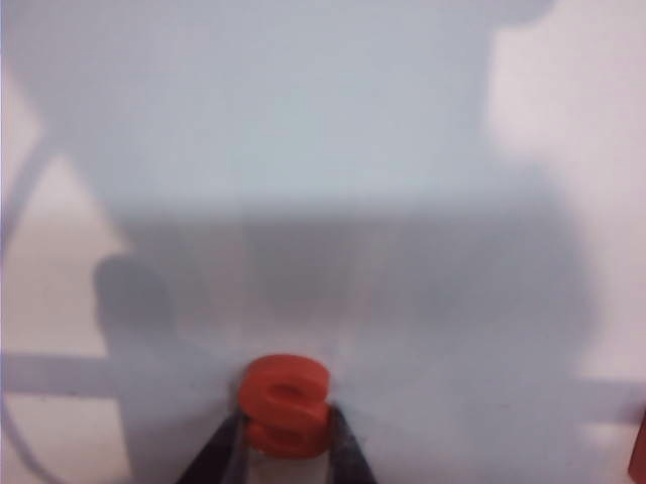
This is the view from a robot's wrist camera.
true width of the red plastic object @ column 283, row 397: 18 mm
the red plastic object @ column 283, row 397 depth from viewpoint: 93 mm
